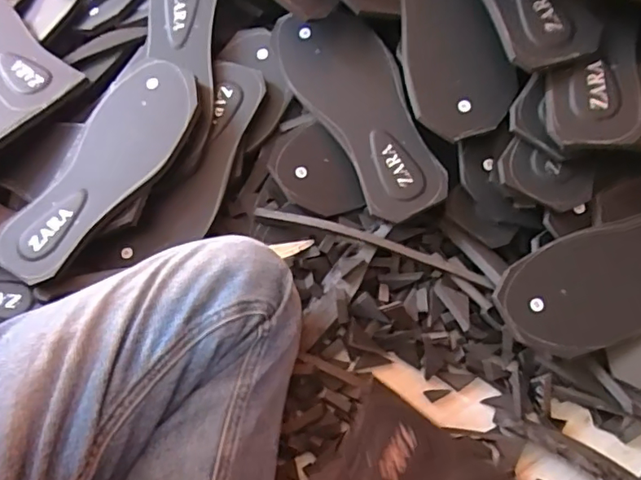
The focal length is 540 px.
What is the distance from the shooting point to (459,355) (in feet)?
1.68

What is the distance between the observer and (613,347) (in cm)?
47.9

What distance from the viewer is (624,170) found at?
498mm

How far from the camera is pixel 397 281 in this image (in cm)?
53.2

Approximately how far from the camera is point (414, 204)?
20.47 inches

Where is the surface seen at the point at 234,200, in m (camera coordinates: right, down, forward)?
(-0.091, -0.042, 0.575)

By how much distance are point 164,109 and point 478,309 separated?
363 mm

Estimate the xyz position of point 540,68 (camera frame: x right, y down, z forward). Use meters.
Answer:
(0.190, -0.149, 0.476)

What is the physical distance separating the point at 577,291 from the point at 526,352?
0.253 feet

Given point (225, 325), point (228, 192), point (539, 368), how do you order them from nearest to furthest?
1. point (225, 325)
2. point (539, 368)
3. point (228, 192)

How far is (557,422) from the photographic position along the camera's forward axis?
0.49 meters

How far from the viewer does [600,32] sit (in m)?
0.48

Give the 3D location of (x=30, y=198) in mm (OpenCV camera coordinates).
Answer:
(-283, -41, 525)

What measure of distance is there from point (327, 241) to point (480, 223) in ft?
0.51

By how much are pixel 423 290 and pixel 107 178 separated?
1.053 ft

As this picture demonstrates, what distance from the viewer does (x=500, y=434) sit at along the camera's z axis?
483 mm

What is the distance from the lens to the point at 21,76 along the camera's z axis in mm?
562

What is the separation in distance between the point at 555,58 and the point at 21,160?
1.710ft

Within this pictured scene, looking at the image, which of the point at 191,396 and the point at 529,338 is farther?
the point at 529,338

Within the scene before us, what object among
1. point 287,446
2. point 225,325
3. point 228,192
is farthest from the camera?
point 228,192

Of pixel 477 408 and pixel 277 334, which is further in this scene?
pixel 477 408

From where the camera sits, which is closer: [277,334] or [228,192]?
[277,334]

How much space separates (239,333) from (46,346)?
0.13 metres
